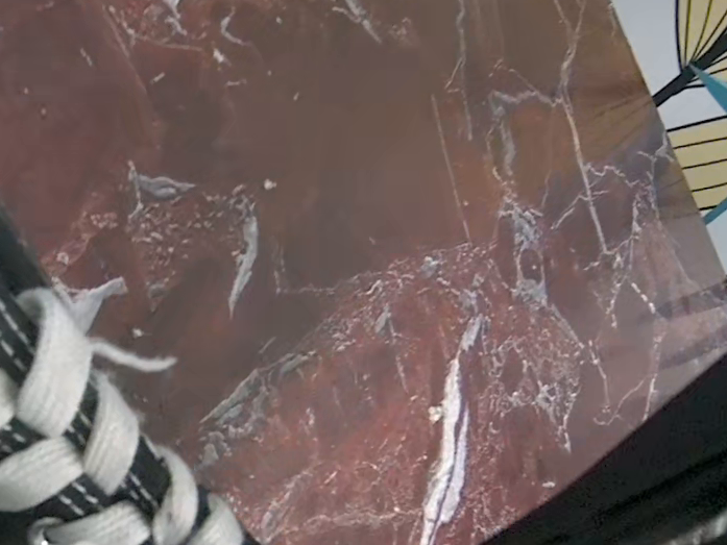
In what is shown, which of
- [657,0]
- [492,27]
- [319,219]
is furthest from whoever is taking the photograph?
[657,0]

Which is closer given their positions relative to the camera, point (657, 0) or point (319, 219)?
point (319, 219)

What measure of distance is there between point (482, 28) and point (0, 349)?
1.084 ft

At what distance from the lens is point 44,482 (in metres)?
0.101

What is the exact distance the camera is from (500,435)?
0.306 meters

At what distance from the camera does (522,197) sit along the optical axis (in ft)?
1.236

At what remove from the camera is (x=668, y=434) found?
129 mm

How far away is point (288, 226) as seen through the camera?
0.235 meters

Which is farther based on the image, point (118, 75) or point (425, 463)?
point (425, 463)

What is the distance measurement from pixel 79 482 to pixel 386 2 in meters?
0.259

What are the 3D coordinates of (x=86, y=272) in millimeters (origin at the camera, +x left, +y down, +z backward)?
(68, -1, -167)

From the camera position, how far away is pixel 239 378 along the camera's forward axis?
0.200 metres

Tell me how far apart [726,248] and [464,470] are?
0.445 meters

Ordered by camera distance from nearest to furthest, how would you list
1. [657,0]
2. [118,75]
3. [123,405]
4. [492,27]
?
[123,405], [118,75], [492,27], [657,0]

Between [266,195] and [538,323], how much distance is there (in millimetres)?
169

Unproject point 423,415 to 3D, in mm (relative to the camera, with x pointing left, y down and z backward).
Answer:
(-20, 49, -269)

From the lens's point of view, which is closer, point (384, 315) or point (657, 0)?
point (384, 315)

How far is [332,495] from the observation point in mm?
219

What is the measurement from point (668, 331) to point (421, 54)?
238 millimetres

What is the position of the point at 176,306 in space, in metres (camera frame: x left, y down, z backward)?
(0.050, 0.008, -0.188)

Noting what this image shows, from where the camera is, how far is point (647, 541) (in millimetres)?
124

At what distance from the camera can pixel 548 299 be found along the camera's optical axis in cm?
37.2

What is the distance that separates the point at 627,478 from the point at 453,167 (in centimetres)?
21.9
